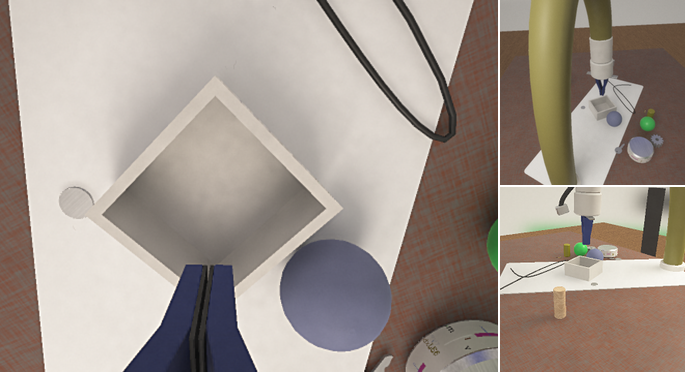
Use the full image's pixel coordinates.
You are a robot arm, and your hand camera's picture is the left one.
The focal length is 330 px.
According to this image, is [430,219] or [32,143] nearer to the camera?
[32,143]

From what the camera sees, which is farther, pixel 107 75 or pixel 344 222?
pixel 344 222

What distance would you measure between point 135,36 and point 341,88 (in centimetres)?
11.9

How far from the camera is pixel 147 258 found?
169 mm

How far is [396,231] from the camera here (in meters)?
0.22

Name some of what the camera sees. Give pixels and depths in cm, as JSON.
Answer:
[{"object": "ball", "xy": [335, 294], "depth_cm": 16.7}, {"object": "coin", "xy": [76, 201], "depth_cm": 20.0}, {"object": "tray", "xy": [215, 195], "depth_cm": 20.3}]

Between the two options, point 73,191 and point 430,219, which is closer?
point 73,191

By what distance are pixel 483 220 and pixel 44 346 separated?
325 millimetres

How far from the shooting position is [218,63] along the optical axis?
0.18 meters

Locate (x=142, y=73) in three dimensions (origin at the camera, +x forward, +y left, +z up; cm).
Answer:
(18.1, 6.0, 6.4)

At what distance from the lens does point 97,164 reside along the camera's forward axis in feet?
0.64

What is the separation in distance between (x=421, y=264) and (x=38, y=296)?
10.63 inches

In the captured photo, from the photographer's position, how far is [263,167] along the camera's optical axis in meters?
0.20

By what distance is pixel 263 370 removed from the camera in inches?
10.00

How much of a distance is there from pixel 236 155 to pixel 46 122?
11.4 centimetres

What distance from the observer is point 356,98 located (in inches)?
7.61

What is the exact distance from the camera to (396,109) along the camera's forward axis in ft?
0.65

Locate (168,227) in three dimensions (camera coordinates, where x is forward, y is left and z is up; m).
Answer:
(0.205, 0.051, -0.027)
